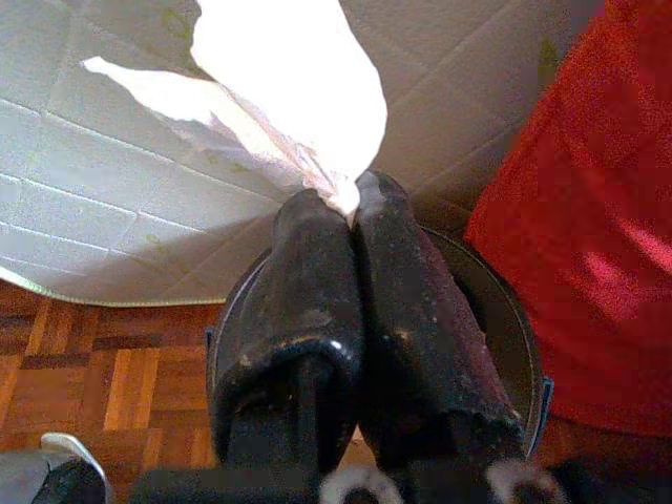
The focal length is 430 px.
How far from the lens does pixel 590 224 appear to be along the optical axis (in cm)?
24.8

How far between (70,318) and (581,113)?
81.9 centimetres

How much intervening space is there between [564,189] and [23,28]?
33.7cm

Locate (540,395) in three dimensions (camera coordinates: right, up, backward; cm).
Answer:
(17.2, -12.2, -35.1)

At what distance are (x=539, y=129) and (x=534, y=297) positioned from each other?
6.15 inches

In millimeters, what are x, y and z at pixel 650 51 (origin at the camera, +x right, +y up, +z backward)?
(123, 77, -163)

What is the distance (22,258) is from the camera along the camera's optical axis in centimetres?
54.6

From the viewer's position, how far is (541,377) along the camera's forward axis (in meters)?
0.354

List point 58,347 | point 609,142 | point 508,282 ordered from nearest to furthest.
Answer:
1. point 609,142
2. point 508,282
3. point 58,347

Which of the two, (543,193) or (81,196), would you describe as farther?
(81,196)

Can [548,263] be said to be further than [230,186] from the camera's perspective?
No

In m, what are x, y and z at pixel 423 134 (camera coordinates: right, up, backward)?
(0.076, 0.098, -0.361)

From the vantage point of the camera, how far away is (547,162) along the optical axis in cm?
24.8

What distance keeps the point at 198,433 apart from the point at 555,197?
0.612 meters

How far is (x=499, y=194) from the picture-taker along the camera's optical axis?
0.318 meters

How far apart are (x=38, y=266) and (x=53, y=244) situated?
0.092 meters

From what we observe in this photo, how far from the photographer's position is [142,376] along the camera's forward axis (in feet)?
2.290

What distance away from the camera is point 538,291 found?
0.338 meters

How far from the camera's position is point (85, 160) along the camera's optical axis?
0.367 meters

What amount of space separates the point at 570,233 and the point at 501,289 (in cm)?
10.6

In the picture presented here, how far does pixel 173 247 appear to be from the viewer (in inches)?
20.72

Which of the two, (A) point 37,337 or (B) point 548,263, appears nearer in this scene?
(B) point 548,263

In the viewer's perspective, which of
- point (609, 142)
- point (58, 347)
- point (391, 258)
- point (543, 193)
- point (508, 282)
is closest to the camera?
point (391, 258)
